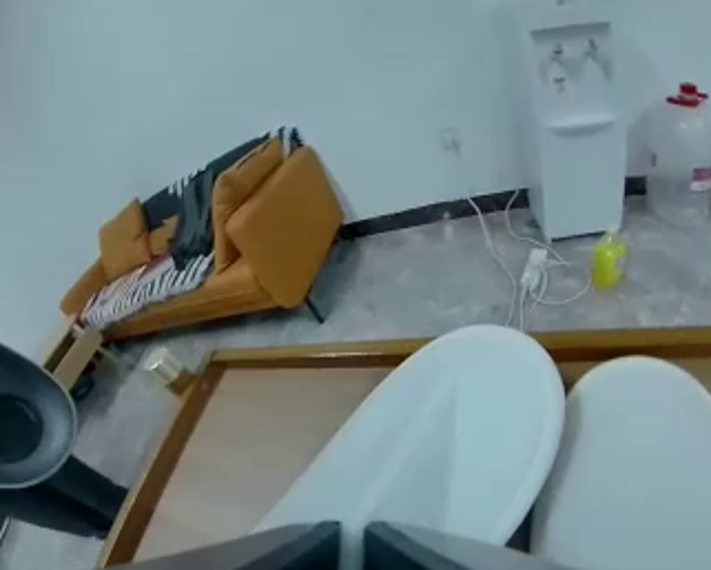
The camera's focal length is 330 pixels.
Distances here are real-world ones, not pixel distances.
**Please determine how far apart the spot at (399, 240) and the spot at (317, 127) are. Tell me briefly.**
Approximately 2.0 ft.

**Please determine how far apart the spot at (304, 143) and the spot at (69, 358) are. Tell me briefly.**
Approximately 5.4 ft.

**Please determine how far apart the spot at (136, 495) and the spot at (87, 273) are. Tell me briefly.**
Approximately 7.6 ft.

**How much further away from here is the spot at (304, 143) than the spot at (136, 495)? Tell me briefly.**
Looks like 4.3 ft.

**The spot at (207, 83) — depth? Tell me briefly.**
It's about 4.4 ft away.

**What is the depth value of the spot at (399, 240)? Tell me briefly.**
Depth: 5.2 ft.

**Of the spot at (317, 127) and the spot at (87, 273), is the latter farther from the camera? Reply YES or NO.**
YES

**Report the depth value at the spot at (69, 358). Tell me briefly.**
Somewhere near 4.8 ft.

